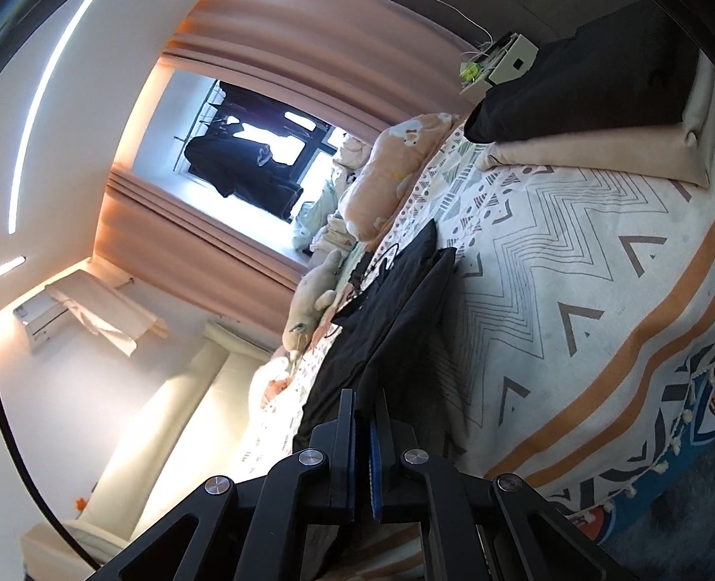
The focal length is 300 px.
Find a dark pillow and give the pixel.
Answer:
[586,71]

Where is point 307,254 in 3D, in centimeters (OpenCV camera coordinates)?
(-38.0, -27.4, 227.9)

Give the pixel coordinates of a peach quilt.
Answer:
(394, 179)

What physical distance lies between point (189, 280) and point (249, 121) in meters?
1.327

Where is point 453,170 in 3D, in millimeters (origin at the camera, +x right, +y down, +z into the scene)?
(222, -286, 648)

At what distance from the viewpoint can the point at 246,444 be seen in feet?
3.439

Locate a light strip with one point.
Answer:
(38, 99)

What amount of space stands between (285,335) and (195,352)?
81.7 cm

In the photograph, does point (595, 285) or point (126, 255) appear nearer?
point (595, 285)

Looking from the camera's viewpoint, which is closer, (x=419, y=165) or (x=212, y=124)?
(x=419, y=165)

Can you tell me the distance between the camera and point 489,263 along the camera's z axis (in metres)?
0.322

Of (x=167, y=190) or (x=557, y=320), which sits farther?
(x=167, y=190)

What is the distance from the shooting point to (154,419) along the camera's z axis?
3.941 feet

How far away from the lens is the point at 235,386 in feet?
5.544

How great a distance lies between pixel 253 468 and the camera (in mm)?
924

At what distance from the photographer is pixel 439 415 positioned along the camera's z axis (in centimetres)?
25.3

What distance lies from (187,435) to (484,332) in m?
1.538

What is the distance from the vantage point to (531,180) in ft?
0.970

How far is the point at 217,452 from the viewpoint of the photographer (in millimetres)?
1240

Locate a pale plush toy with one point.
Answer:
(313, 297)

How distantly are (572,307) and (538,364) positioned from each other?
0.049 metres
